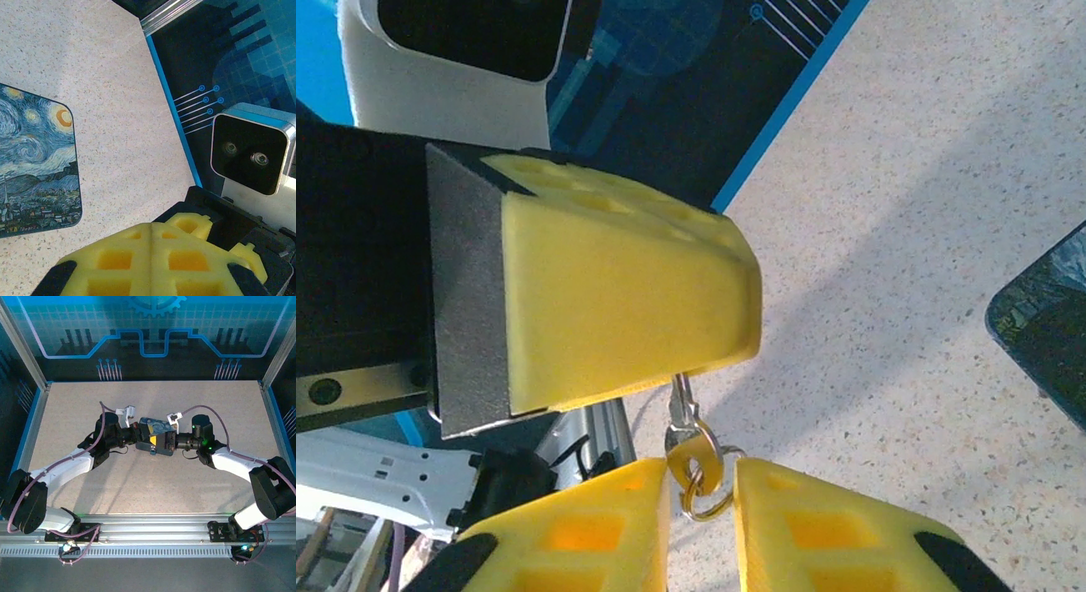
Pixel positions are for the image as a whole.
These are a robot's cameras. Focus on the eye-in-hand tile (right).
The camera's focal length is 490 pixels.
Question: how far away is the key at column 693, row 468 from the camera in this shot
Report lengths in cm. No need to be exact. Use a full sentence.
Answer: The camera sees the key at column 693, row 468 at a depth of 10 centimeters.

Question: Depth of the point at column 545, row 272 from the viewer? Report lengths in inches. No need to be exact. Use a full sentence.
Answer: The point at column 545, row 272 appears at a camera distance of 3 inches.

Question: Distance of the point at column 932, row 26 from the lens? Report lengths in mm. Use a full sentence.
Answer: Measured from the camera, the point at column 932, row 26 is 452 millimeters away.

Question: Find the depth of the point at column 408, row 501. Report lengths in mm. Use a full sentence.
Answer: The point at column 408, row 501 appears at a camera distance of 379 millimeters.

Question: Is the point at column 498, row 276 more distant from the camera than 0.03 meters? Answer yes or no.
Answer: Yes

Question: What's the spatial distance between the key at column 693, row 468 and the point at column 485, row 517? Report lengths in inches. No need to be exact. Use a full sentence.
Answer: In the real scene, the key at column 693, row 468 and the point at column 485, row 517 are separated by 14 inches, point to point.

